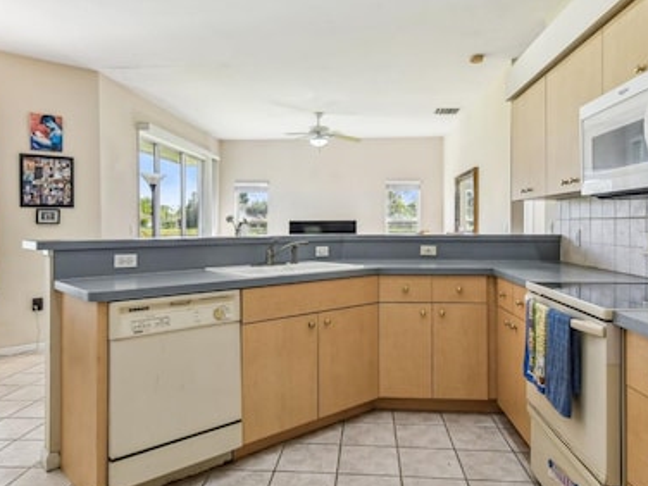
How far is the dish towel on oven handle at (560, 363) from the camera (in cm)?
159.2
